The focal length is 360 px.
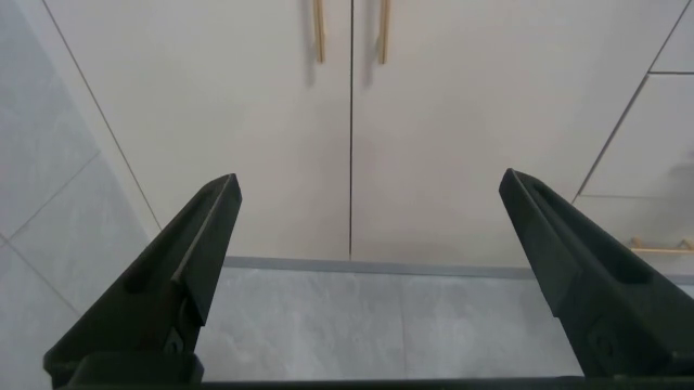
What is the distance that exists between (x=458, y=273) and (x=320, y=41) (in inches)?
24.27

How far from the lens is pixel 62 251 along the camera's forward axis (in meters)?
0.513

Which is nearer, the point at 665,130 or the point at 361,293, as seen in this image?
the point at 665,130

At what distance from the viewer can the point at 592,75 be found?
1.469 feet

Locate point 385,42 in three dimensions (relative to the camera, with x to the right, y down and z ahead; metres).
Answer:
(0.047, -0.187, 0.413)

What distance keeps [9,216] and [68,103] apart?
17.9 cm

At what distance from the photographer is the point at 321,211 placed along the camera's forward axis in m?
0.642

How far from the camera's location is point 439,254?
27.83 inches

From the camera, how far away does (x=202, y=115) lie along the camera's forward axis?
0.518 m

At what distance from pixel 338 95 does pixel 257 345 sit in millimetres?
527

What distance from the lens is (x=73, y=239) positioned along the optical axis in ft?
1.742

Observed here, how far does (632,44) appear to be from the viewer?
1.377 feet

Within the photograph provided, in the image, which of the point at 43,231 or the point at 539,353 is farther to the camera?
the point at 539,353

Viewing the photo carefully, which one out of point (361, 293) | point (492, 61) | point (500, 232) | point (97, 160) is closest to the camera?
point (492, 61)

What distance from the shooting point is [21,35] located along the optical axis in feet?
1.430

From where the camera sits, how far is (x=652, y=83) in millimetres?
452

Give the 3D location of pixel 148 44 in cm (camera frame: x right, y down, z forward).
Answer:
(-25.7, -20.3, 45.2)

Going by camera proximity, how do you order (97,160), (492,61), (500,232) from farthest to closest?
1. (500,232)
2. (97,160)
3. (492,61)

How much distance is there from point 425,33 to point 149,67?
0.369 meters

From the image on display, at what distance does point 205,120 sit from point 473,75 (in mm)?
386

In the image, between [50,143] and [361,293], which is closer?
[50,143]

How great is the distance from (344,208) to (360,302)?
26.1 centimetres

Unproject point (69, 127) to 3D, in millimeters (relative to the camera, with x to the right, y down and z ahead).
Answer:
(-407, -109, 512)
